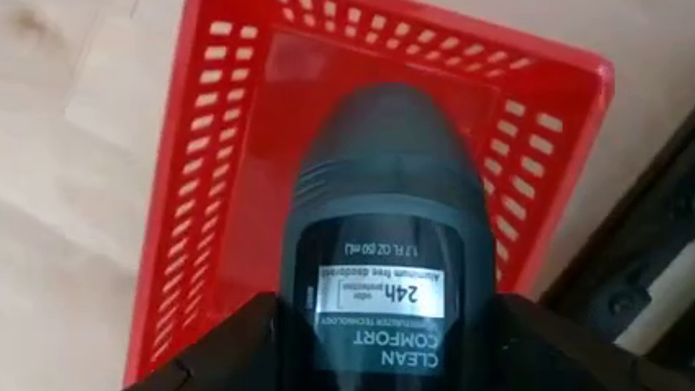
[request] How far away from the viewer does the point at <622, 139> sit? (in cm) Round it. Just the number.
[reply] 20
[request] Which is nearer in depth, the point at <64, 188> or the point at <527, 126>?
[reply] point at <527, 126>
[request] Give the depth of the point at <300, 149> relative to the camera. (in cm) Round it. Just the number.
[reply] 20
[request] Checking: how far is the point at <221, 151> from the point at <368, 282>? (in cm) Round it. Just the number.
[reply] 11
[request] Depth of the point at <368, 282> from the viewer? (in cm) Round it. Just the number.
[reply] 9
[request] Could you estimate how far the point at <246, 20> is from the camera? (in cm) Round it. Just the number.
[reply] 17
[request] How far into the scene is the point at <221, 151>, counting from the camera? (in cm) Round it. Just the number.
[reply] 19
